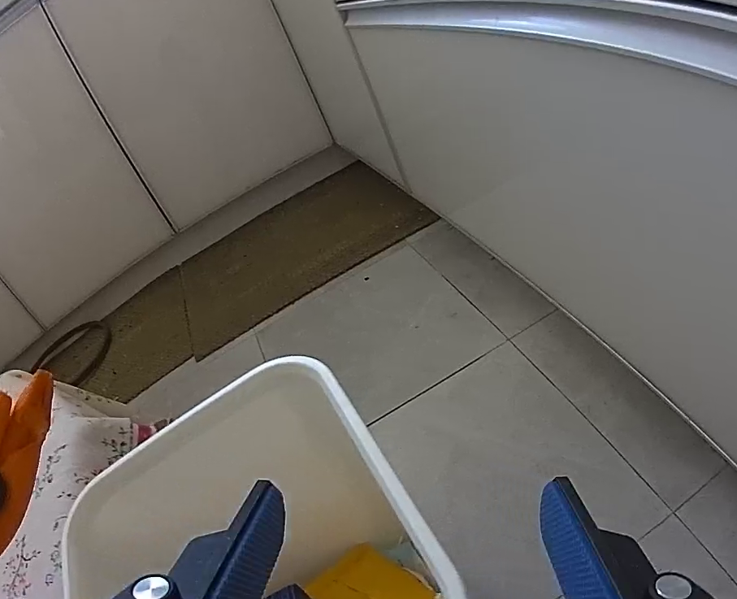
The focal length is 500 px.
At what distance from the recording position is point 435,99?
19.03 inches

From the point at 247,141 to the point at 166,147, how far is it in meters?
0.164

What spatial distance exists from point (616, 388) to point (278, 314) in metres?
0.514

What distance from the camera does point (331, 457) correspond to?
31.9cm

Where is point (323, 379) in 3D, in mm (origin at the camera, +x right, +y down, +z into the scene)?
(-25, 43, 271)

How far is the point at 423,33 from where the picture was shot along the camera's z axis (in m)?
0.421

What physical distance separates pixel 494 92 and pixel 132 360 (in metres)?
0.782

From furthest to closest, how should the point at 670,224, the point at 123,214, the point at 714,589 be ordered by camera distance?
the point at 123,214 > the point at 714,589 > the point at 670,224

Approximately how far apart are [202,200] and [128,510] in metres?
0.812

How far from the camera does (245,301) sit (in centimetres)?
85.3

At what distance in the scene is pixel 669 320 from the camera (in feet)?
1.002

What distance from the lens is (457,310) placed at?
64.8 cm

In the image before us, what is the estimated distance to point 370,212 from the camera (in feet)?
2.995

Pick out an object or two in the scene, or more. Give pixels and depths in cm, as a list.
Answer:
- yellow packet [375,592]: 33.7 cm

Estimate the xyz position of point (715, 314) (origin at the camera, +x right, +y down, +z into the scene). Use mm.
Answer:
(211, 3, 255)

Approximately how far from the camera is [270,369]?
29.3cm

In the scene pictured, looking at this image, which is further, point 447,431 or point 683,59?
point 447,431

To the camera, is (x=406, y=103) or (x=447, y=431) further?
(x=406, y=103)
